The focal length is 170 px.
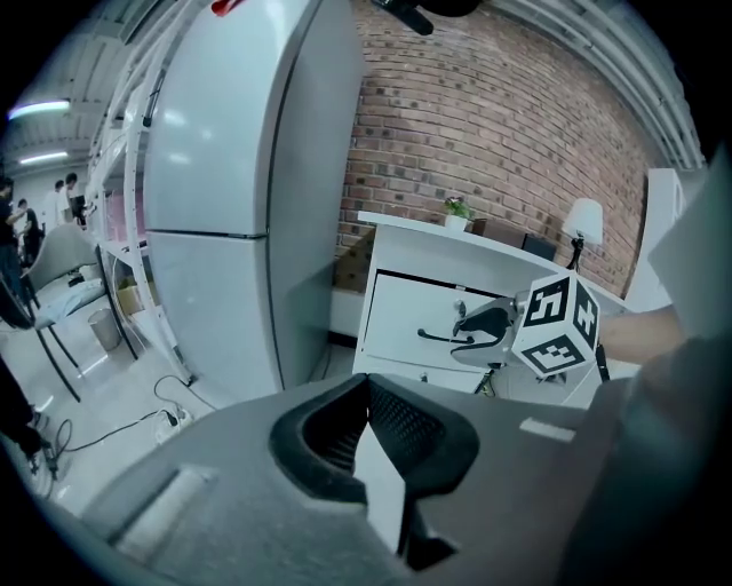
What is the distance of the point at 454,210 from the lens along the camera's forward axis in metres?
0.58

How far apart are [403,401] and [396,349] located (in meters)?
0.29

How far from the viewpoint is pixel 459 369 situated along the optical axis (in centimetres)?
35.0

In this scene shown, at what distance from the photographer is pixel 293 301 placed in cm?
46.7

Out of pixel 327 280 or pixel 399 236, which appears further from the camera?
pixel 327 280

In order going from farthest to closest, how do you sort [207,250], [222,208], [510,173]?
[510,173], [207,250], [222,208]

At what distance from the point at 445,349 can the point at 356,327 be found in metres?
0.71

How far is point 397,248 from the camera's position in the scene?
0.29 metres

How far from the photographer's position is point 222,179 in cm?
22.0

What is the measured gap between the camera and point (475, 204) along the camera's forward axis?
685 mm

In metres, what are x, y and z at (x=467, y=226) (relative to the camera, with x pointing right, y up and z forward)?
(0.487, 0.314, 0.727)

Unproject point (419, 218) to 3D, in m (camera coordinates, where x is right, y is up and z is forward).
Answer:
(0.254, 0.346, 0.756)

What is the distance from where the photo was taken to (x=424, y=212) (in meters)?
0.74

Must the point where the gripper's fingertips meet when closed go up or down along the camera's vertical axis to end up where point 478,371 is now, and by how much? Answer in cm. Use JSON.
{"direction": "down", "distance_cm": 13.5}

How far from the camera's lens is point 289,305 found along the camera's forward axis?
45.0 cm

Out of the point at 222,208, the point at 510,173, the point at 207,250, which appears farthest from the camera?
the point at 510,173

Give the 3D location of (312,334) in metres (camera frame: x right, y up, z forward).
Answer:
(-0.220, -0.182, 0.705)

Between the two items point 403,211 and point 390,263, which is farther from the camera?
point 403,211

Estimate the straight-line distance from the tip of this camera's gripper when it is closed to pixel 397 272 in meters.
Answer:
0.23

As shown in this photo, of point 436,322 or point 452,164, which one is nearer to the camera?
point 436,322

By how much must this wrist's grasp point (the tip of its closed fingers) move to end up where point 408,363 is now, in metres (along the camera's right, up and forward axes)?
(0.090, -0.106, 0.253)

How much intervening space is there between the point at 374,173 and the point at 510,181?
2.191 ft

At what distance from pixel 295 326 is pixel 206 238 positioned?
1.122 ft

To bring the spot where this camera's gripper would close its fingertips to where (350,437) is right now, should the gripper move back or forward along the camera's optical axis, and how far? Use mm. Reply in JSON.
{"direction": "back", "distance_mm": 27}

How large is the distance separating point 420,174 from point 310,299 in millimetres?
721

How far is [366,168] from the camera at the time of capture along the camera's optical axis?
706 mm

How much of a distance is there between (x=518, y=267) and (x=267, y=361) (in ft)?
1.89
